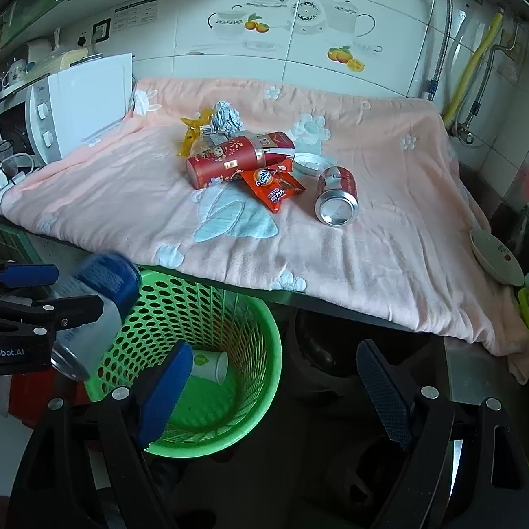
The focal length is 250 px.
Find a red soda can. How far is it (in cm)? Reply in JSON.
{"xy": [337, 195], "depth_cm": 32.9}
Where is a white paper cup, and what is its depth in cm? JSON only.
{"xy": [213, 366], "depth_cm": 44.4}
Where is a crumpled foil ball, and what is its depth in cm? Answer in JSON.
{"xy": [227, 118], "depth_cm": 46.5}
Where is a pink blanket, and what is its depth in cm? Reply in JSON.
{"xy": [375, 261], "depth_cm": 33.7}
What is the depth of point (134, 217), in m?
0.316
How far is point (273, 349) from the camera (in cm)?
30.4
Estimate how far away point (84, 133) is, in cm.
40.2
